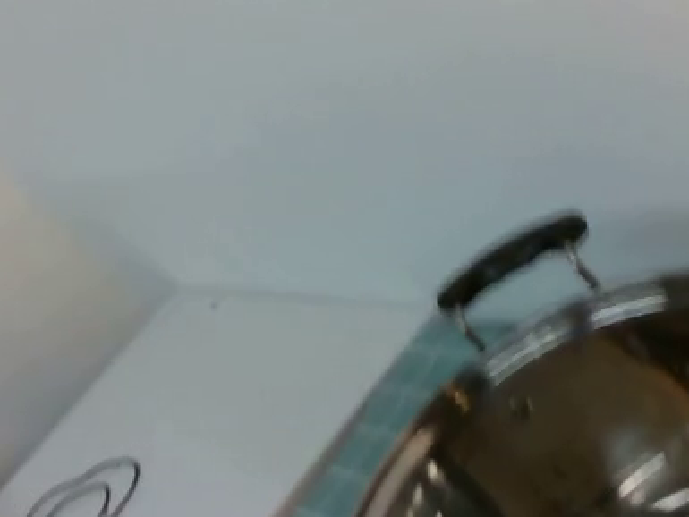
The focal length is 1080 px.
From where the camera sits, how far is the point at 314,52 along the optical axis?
65.4 centimetres

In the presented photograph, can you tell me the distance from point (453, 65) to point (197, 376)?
57.5cm

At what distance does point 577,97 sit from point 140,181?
0.565m

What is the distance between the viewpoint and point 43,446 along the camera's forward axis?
122.6 centimetres

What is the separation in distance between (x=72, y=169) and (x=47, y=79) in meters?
0.168

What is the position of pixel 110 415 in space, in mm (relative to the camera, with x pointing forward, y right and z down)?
(1154, -253, 170)

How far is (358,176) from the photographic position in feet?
2.463

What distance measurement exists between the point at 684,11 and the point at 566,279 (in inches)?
10.83

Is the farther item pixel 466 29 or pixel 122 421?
pixel 122 421

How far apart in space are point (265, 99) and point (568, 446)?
0.328 meters

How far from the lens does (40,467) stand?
118.5 centimetres

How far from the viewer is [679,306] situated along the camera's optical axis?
48.4 cm

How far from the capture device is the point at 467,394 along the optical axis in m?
0.528

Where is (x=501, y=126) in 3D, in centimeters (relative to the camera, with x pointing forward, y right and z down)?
(60.0, 8.5, -7.2)

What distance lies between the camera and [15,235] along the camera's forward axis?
1.359m

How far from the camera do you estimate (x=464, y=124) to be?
0.619 metres

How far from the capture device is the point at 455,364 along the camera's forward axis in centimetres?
78.0

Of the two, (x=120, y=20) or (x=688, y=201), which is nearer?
(x=688, y=201)

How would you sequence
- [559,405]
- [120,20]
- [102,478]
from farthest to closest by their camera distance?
[102,478]
[120,20]
[559,405]

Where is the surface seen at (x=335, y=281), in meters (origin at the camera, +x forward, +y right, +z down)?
(0.938, -0.008, 0.020)

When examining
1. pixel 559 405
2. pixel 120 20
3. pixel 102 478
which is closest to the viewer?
pixel 559 405

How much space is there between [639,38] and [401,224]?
31.0 centimetres

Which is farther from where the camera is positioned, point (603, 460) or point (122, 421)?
point (122, 421)
